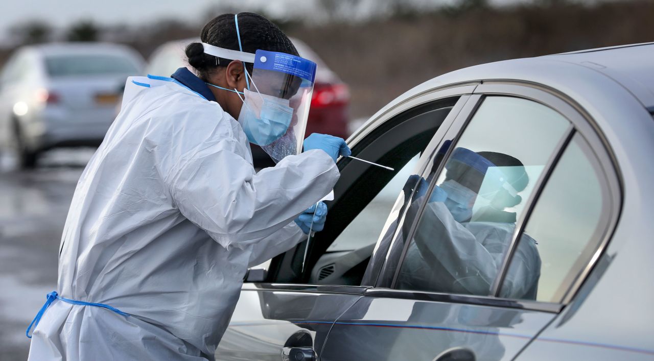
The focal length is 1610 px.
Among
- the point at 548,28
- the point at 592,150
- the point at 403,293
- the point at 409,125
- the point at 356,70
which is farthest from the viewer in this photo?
the point at 356,70

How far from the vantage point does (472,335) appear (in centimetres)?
335

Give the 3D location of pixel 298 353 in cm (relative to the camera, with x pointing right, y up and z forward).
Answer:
(-8, -48, 446)

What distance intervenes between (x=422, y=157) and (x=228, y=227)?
66cm

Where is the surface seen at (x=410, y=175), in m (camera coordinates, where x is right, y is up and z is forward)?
(0.23, 0.01, 4.52)

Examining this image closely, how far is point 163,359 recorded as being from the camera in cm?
445

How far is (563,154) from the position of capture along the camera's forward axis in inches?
134

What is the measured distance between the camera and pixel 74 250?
441 centimetres

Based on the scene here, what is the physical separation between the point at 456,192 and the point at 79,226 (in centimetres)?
104

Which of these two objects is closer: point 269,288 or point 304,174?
point 304,174

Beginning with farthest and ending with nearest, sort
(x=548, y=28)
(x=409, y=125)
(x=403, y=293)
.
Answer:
1. (x=548, y=28)
2. (x=409, y=125)
3. (x=403, y=293)

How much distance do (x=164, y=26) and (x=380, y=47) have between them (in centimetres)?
2274

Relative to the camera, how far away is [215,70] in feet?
16.5

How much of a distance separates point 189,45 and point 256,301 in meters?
0.87

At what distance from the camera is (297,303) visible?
4.81 m

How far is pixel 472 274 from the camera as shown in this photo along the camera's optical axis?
3857 mm

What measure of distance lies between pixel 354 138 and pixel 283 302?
0.68m

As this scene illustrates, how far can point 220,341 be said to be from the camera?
541 cm

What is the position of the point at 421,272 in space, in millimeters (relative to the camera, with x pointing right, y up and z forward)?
(245, -239, 4164)

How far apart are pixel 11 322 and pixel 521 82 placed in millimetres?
7794

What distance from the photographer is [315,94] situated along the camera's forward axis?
63.1 feet

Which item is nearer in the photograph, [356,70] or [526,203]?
[526,203]

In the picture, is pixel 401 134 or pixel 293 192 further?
pixel 401 134
